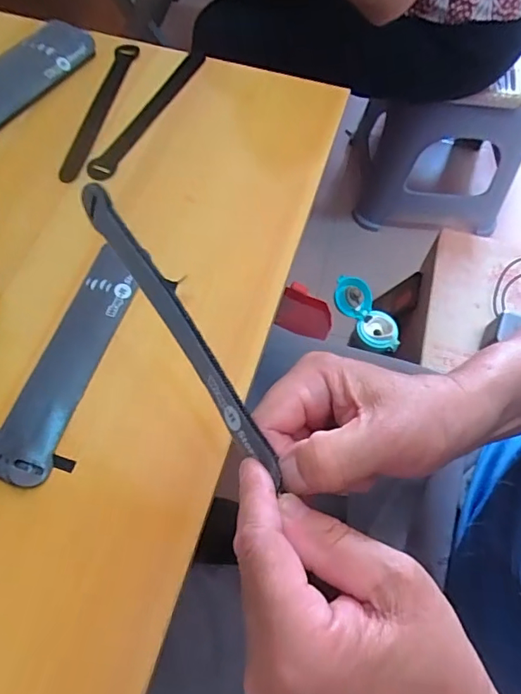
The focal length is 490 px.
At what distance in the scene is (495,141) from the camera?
875mm

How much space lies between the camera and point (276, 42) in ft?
2.19

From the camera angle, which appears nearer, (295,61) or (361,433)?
(361,433)

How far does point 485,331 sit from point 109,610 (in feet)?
1.91

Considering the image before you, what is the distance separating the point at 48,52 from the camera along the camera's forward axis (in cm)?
49.8

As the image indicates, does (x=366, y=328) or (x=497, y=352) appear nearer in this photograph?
(x=497, y=352)

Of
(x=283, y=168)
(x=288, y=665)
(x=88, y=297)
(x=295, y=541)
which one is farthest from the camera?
(x=283, y=168)

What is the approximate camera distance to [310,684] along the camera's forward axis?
166 millimetres

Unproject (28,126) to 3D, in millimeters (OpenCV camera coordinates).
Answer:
(-222, -211, 468)

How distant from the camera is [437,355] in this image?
2.229 ft

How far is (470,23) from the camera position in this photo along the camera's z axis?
2.128 feet

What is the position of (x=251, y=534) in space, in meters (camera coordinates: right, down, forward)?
(-0.004, 0.075, 0.195)

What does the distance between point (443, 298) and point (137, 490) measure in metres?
0.53

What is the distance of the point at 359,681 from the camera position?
0.17 meters

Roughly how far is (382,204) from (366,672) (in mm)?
967

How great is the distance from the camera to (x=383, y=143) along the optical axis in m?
1.00

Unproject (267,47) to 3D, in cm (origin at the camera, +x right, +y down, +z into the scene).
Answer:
(1.0, -41.5, 67.9)

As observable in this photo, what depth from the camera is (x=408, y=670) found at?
0.17 m

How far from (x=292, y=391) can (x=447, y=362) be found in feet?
1.64

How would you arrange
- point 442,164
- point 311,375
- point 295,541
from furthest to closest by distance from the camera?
point 442,164, point 311,375, point 295,541

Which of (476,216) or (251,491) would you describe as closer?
(251,491)

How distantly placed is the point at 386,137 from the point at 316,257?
285 mm

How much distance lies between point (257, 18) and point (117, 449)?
1.940 feet
